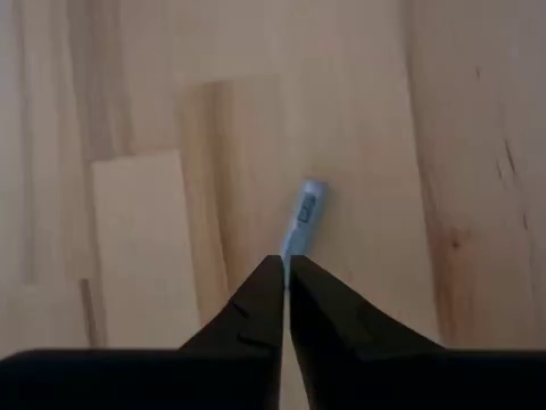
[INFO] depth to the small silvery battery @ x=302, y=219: 5.7 inches
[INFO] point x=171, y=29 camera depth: 6.0 inches
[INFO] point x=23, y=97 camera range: 6.3 inches
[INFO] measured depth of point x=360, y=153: 5.6 inches
